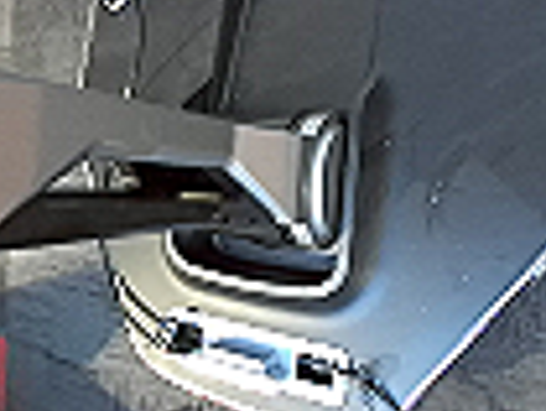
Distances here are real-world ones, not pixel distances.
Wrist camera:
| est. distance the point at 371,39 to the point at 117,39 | 36.0 centimeters |
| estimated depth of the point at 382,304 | 42.7 centimeters |
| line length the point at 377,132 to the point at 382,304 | 16.5 centimeters |
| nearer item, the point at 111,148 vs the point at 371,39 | The point at 111,148 |
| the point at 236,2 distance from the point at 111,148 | 40.7 centimeters |
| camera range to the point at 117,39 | 62.4 centimeters |
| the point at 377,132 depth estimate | 44.5 centimeters |
